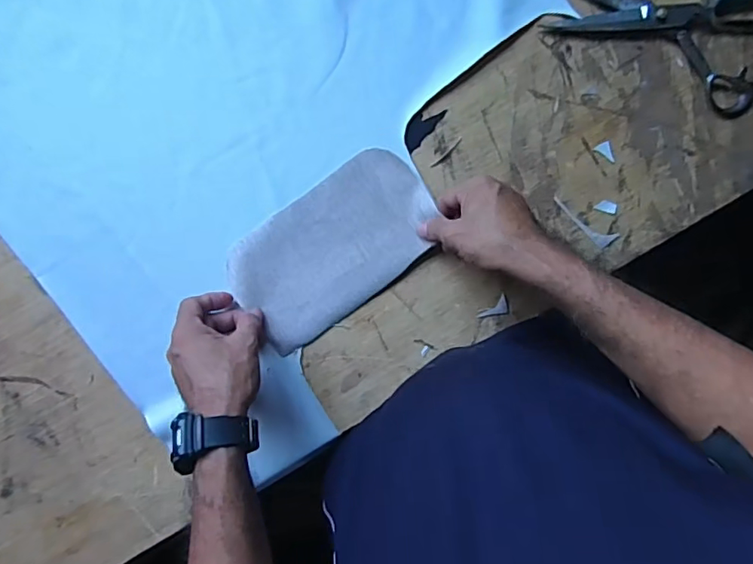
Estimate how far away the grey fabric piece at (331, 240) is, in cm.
54.0
